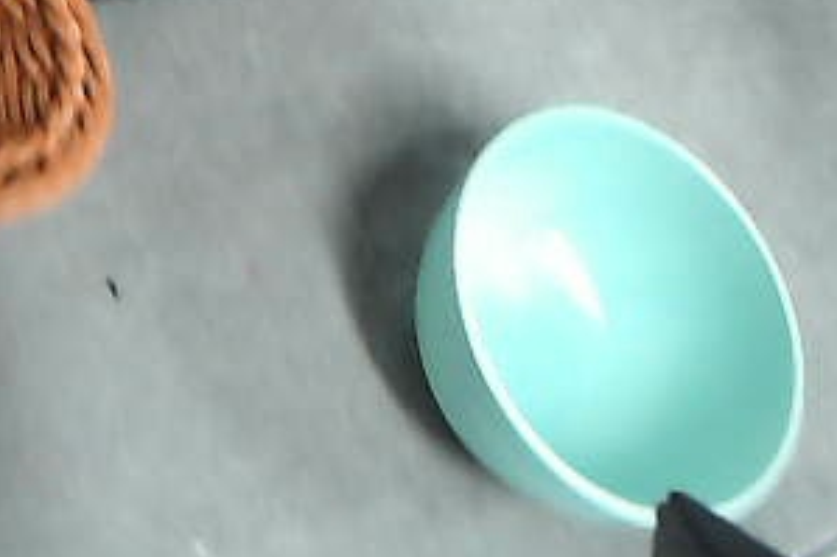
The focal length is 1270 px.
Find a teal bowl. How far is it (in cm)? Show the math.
Position in the image: (606, 314)
Edge pixels: (431, 232), (799, 416)
Apparent size = sqrt((799 - 431)**2 + (416 - 232)**2) = 411 px
Actual size ~ 11.9 cm
Depth = focal length * actual size / apparent size = 1270 * 11.9 / 411 = 36.8 cm
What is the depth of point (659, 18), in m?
0.489
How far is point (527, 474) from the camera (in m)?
0.328
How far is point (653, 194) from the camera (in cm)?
39.4
